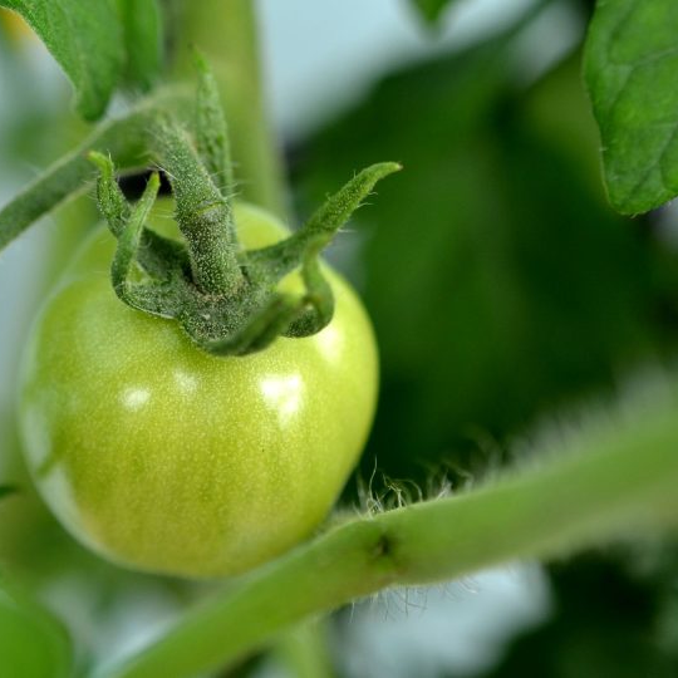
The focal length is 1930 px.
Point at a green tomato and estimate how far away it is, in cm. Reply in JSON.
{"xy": [191, 423], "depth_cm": 17.7}
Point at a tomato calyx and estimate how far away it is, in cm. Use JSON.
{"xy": [211, 245], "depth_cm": 17.1}
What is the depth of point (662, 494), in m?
0.164
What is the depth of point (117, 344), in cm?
17.8
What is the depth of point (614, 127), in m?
0.178
